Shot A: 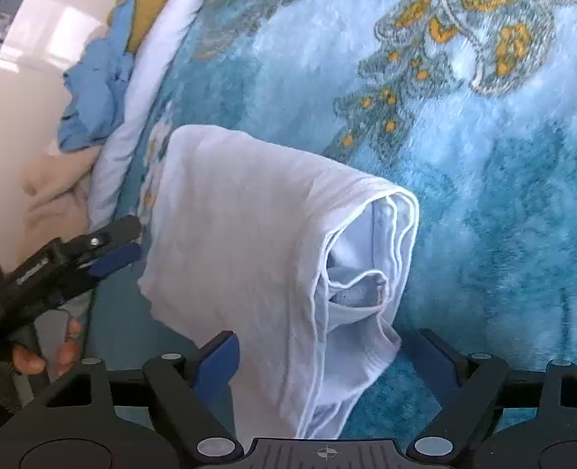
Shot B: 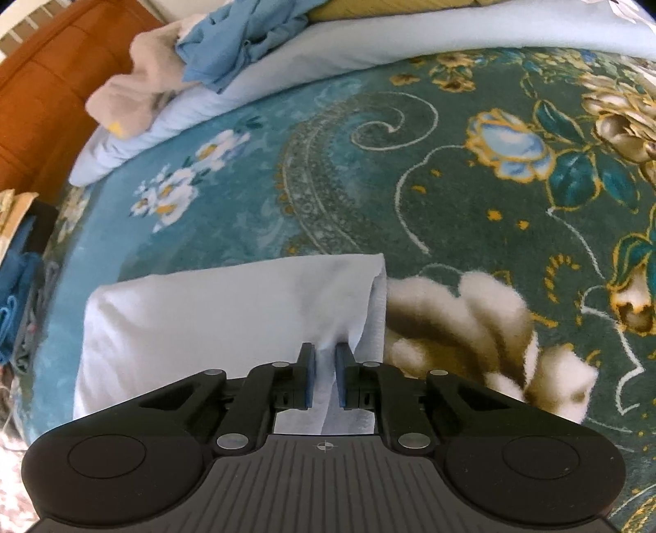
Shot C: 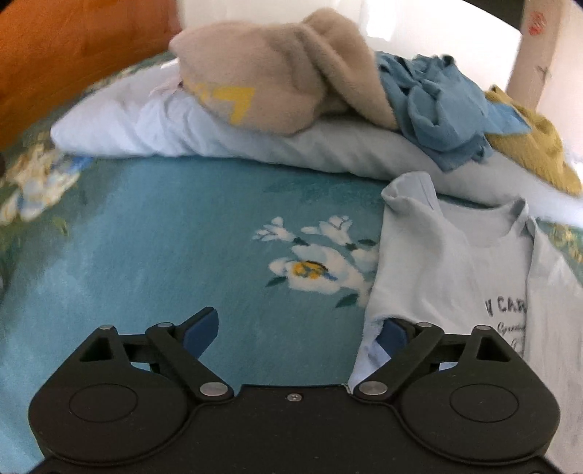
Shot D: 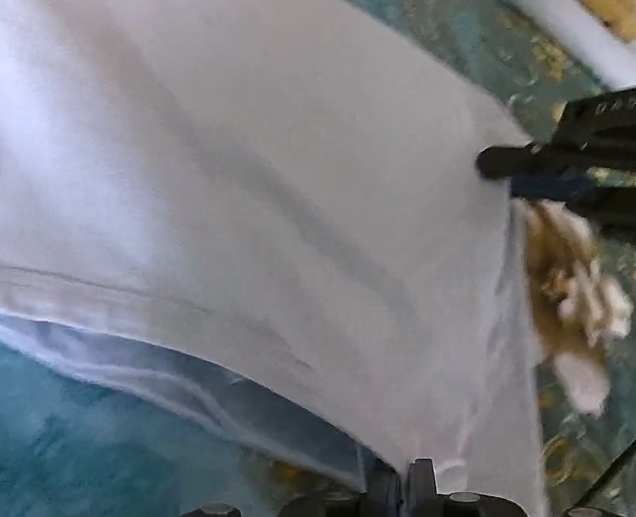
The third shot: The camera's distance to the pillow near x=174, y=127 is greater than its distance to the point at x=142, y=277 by 0.083 m.
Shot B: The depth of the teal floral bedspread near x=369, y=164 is 0.229 m.
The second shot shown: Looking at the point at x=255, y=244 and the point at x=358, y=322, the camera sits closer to the point at x=358, y=322.
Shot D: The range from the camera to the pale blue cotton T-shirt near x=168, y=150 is 0.184 m.
